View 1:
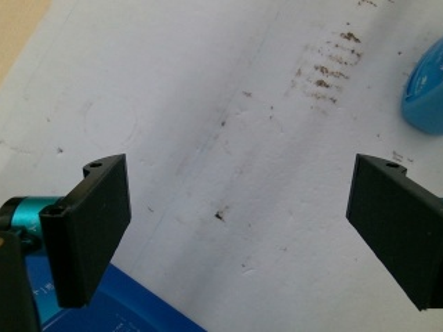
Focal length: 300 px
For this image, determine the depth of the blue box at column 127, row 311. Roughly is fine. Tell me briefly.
The blue box at column 127, row 311 sits about 8 in away.
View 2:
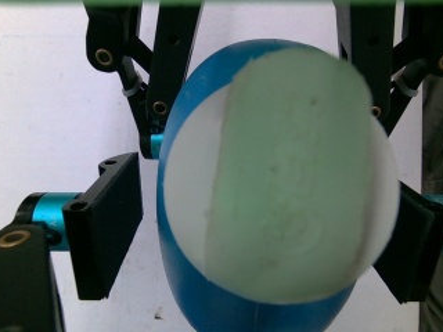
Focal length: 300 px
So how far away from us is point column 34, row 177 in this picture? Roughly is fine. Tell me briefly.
Roughly 13 in from the viewpoint.
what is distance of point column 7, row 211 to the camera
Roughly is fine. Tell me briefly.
Roughly 13 in from the viewpoint.
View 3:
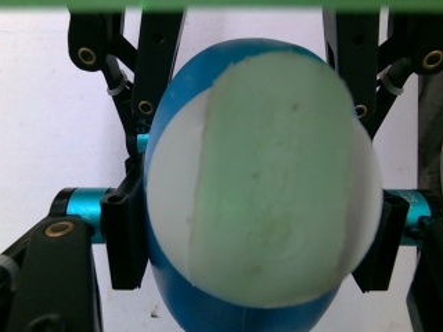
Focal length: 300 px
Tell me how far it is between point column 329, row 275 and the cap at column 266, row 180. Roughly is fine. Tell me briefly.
Around 1 in.
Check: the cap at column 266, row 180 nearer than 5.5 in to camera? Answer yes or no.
yes
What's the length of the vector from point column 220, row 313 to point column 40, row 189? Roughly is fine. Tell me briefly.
I get 12 in.
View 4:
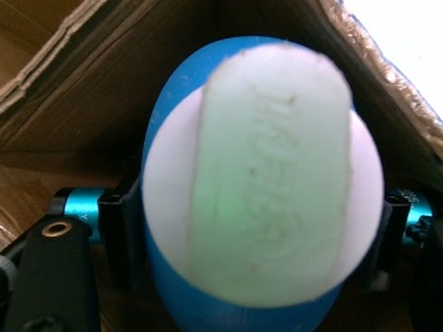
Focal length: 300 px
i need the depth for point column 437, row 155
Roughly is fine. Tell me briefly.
Estimated at 3 in.
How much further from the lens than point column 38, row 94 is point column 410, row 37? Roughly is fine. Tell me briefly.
6 in, approximately.
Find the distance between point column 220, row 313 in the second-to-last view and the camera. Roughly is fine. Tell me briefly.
Approximately 3 in.
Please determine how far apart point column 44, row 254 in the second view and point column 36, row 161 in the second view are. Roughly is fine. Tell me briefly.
approx 12 in
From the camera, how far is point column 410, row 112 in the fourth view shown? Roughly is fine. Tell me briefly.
Close to 3 in.
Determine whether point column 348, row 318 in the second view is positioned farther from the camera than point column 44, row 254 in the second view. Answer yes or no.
yes
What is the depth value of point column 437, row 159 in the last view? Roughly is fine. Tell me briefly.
It's roughly 3 in from the lens.
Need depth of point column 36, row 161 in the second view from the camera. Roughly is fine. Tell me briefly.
13 in.
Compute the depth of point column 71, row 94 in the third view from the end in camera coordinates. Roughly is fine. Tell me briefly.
Roughly 13 in from the viewpoint.
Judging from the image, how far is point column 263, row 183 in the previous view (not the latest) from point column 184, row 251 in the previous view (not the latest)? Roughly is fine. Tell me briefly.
Just about 1 in.
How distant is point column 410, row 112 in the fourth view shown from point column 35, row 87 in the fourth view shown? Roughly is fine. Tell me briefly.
The distance is about 4 in.
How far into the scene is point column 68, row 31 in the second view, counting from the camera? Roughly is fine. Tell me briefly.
It's about 13 in away.
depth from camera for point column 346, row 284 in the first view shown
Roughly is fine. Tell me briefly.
Roughly 9 in from the viewpoint.
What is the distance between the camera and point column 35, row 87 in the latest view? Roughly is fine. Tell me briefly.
3 in from the camera.
